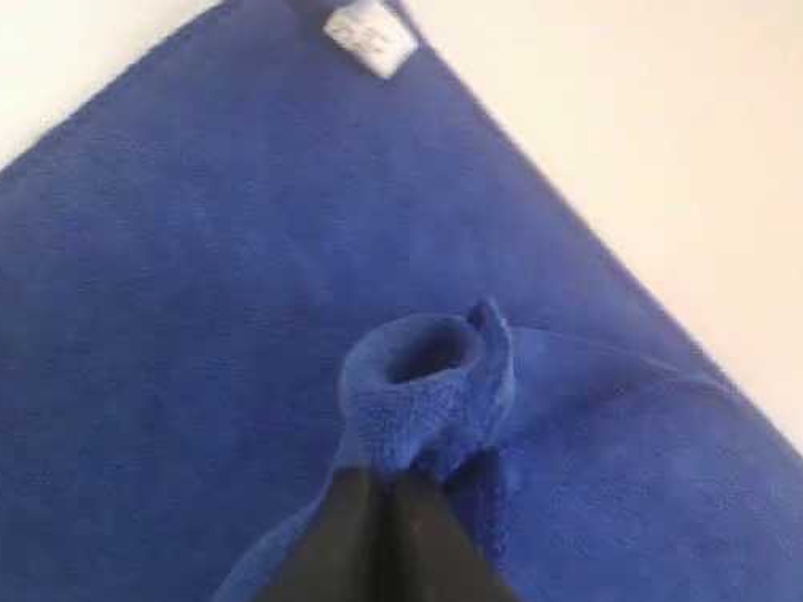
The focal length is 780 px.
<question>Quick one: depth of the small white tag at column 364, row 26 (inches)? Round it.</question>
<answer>Roughly 10 inches.</answer>
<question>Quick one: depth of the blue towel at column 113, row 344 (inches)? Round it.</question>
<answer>Roughly 10 inches.</answer>
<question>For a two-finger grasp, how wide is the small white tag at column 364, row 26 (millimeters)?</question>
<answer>Roughly 17 millimeters.</answer>
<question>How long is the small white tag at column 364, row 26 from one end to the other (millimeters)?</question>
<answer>Roughly 25 millimeters.</answer>
